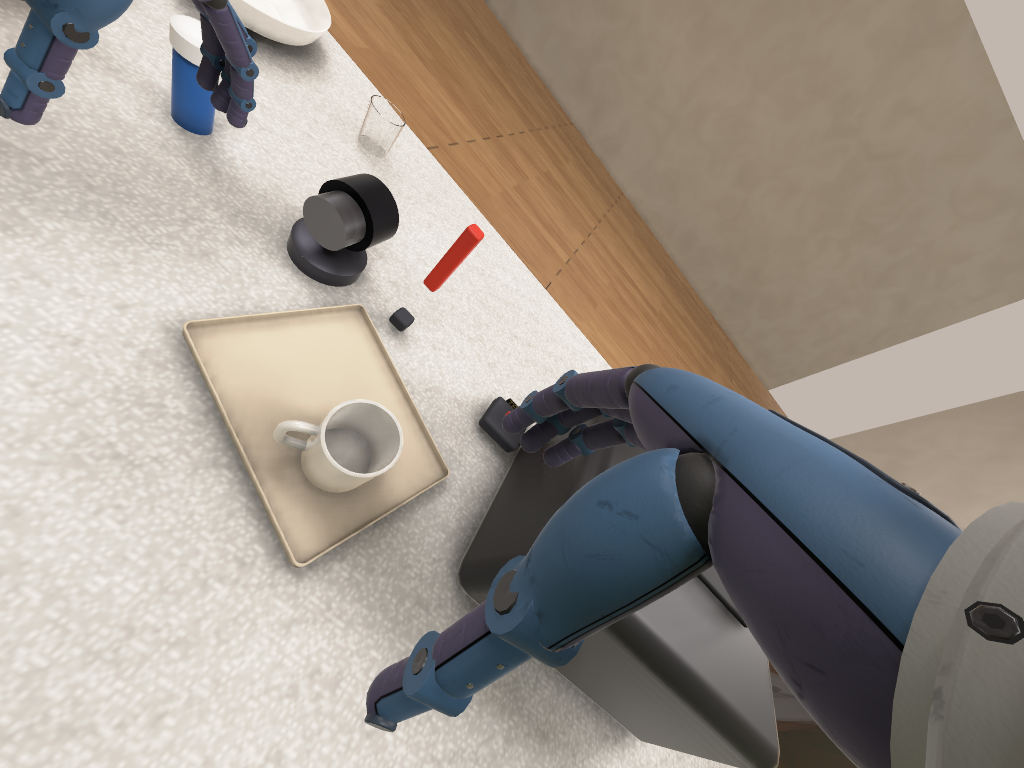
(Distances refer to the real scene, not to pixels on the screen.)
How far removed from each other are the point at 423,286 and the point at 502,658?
0.671 metres

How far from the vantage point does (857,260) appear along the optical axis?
15.839 ft

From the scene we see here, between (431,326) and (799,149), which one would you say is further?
(799,149)

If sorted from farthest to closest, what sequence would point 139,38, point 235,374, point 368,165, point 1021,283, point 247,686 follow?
point 1021,283 > point 368,165 > point 139,38 > point 235,374 > point 247,686

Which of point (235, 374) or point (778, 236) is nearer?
point (235, 374)

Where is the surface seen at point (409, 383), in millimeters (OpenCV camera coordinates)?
(-165, -1, 579)

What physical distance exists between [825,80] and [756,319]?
9.652 ft

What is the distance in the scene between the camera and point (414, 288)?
673 mm

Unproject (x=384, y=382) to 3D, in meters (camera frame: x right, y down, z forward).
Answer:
(-0.194, -0.002, 0.544)

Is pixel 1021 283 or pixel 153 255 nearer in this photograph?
pixel 153 255

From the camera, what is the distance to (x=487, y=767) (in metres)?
0.427

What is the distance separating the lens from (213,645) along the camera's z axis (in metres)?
0.326

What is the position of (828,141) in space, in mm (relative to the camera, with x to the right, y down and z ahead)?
(3793, -2906, 4298)

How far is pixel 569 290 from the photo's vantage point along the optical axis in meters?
2.861

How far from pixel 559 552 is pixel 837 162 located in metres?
6.441

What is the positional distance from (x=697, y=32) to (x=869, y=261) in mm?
3640

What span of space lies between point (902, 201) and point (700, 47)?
3070mm

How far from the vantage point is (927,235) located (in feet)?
14.559

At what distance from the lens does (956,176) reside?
4076mm

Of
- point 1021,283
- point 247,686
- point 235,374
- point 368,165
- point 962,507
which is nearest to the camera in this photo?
point 247,686

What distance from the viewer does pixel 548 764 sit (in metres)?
0.474

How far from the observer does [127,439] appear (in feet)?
1.129

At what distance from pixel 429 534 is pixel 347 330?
12.65 inches
